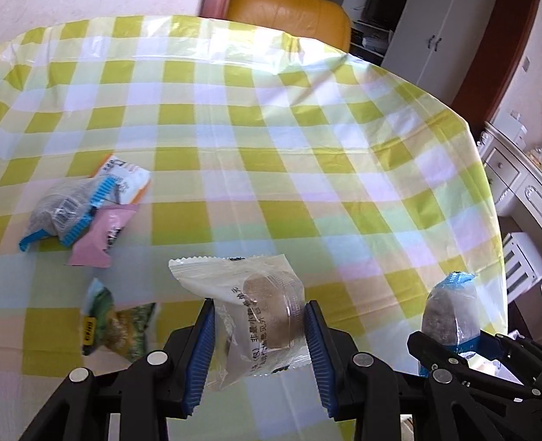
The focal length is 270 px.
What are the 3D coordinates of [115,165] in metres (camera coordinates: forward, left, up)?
(0.239, 0.158, 0.059)

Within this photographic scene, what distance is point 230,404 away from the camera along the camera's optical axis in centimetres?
14.5

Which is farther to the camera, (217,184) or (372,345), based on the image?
(217,184)

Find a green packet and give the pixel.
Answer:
(117, 323)

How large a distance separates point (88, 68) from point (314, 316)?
0.52m

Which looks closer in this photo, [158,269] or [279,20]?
[158,269]

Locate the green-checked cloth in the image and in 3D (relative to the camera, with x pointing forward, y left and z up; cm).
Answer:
(261,135), at (39.7, 1.4, 13.0)

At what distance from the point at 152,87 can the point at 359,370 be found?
1.559 feet

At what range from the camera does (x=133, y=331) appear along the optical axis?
0.14 meters

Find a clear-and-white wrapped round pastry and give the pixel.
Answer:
[261,310]

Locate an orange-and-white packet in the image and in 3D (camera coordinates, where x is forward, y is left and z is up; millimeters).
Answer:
(126, 174), at (235, 141, 47)

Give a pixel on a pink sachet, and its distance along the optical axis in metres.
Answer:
(100, 236), 0.180 metres

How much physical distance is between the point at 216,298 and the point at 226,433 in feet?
0.35

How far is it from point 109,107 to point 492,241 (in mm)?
621

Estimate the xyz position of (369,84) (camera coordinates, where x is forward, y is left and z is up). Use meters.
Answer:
(0.492, -0.208, 0.290)

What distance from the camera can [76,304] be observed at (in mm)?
159

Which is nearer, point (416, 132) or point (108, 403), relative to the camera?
point (108, 403)

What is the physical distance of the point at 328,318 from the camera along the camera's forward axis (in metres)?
0.21

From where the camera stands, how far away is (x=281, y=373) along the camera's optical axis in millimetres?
170

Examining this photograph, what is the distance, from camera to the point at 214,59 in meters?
0.44

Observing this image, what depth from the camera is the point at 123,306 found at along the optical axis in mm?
172

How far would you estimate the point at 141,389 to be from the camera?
56mm
